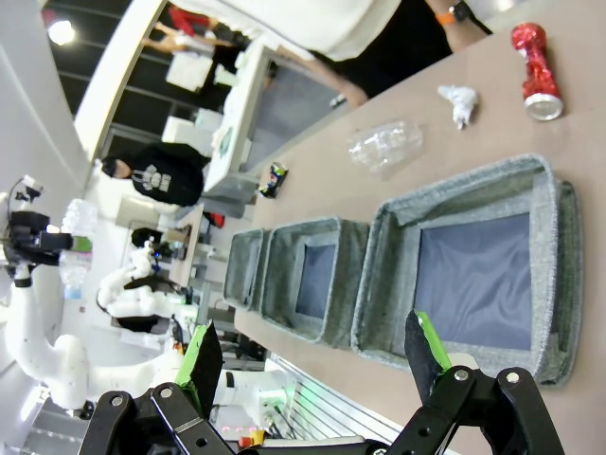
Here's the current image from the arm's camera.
What is the Euclidean distance between point x=359, y=209 and point x=129, y=208? Answer in meters.
4.287 m.
What margin of depth does point x=129, y=208 have over point x=237, y=124? Answer in meters.
2.059 m.
Where along the depth axis is point x=359, y=209, counting from the camera? Answer in meters.
0.666 m.
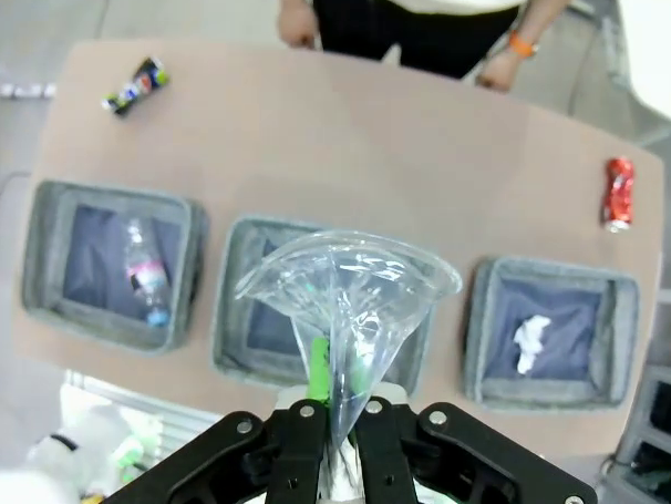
What is the Euclidean distance between point x=536, y=240 and point x=424, y=167? Answer in meters.
0.220 m.
What margin of depth does point x=34, y=132 have over point x=424, y=167? Answer in meters.
0.874 m.
Where along the depth axis is point x=391, y=267, counting from the camera? Answer in meters.
0.157 m.
